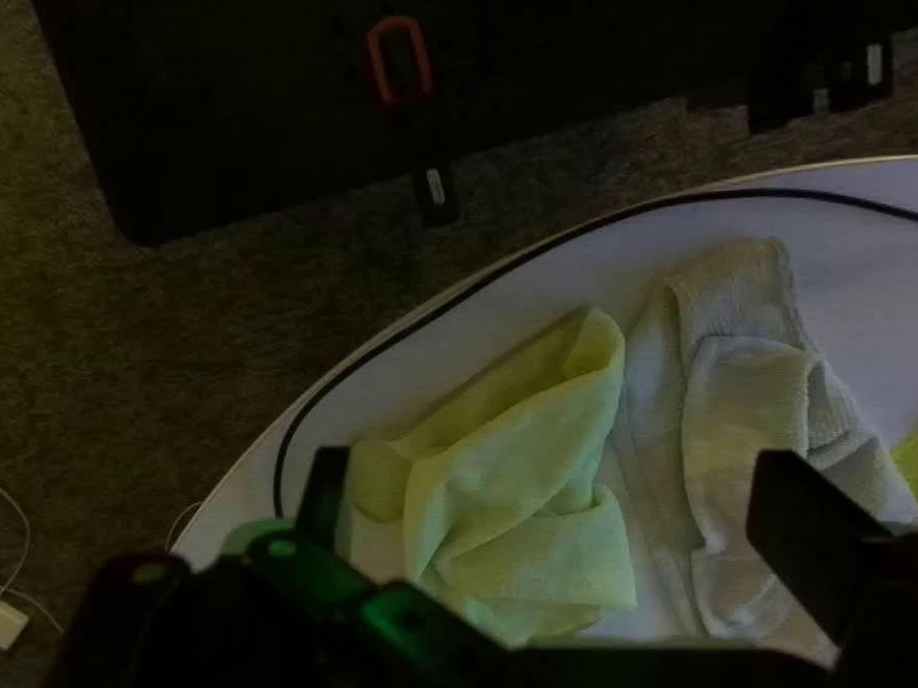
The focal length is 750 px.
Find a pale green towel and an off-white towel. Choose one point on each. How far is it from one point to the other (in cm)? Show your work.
Pale green towel: pixel (516, 503), depth ≈ 54.9 cm
Off-white towel: pixel (745, 427), depth ≈ 53.2 cm
Gap across the image ≈ 17.1 cm
Depth gap = 54.9 − 53.2 = 1.7 cm
Distance = √(gap across the image² + depth gap²) = √(17.1² + 1.7²) = 17.2 cm
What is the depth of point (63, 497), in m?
1.452
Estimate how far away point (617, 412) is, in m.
0.560
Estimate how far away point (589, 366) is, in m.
0.516
